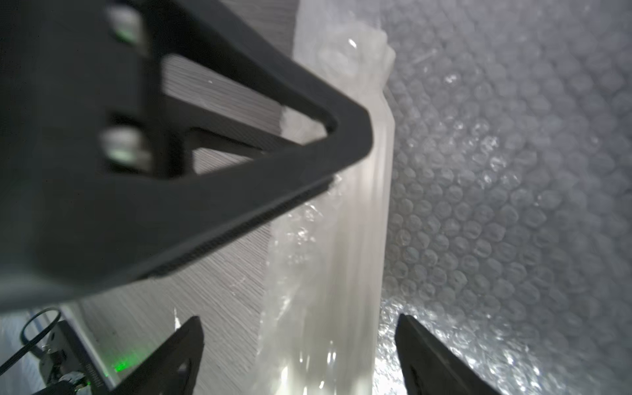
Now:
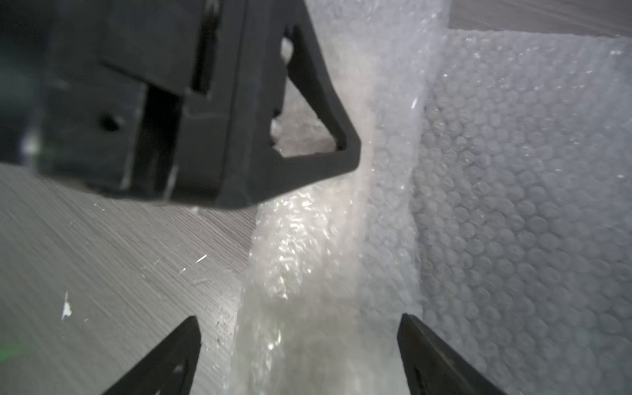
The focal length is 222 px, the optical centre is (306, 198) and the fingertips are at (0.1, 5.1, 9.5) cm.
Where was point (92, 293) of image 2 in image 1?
[194, 309]
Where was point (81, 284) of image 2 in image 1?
[185, 302]
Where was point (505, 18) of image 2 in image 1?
out of view
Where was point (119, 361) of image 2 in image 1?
[225, 371]
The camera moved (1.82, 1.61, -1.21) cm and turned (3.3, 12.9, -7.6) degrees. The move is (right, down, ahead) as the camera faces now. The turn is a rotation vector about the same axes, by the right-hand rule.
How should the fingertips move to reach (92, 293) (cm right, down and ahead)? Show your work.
In image 1: (194, 309)
Lens distortion: small, but non-square pixels can throw off triangulation
Estimated depth ≈ 18.1 cm
Right of the camera ≈ -17.6 cm
Down from the camera ≈ 7.2 cm
From the fingertips = (right, down, depth) − fingertips = (-17.6, 7.2, 18.1) − (0.1, 5.1, 9.5) = (-17.7, 2.1, 8.6) cm
Between the fingers? no
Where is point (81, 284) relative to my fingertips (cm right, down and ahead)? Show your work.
In image 1: (185, 302)
Lens distortion: small, but non-square pixels can throw off triangulation
Estimated depth ≈ 18.3 cm
Right of the camera ≈ -18.7 cm
Down from the camera ≈ 6.6 cm
From the fingertips = (right, down, depth) − fingertips = (-18.7, 6.6, 18.3) − (0.1, 5.1, 9.5) = (-18.8, 1.5, 8.8) cm
Between the fingers? no
